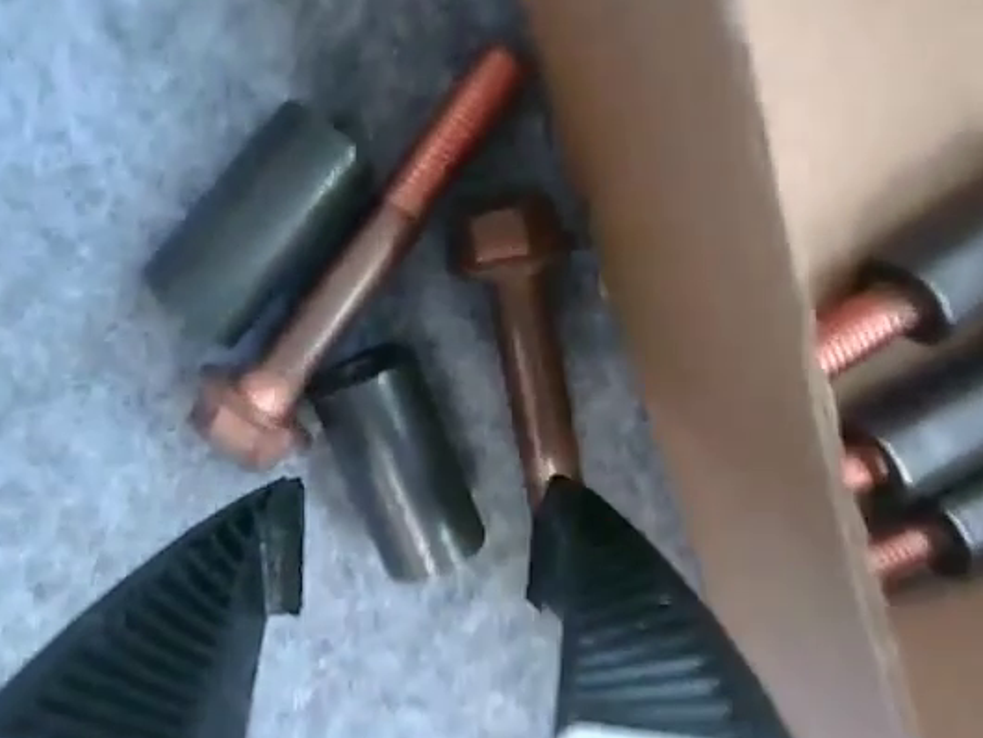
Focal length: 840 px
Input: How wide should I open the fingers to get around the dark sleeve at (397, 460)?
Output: Approx. 1.8 centimetres
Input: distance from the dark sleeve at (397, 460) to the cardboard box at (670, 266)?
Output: Approx. 4.9 centimetres
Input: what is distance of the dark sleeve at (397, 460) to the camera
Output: Approx. 12.6 centimetres
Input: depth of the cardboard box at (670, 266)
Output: Approx. 10.5 centimetres
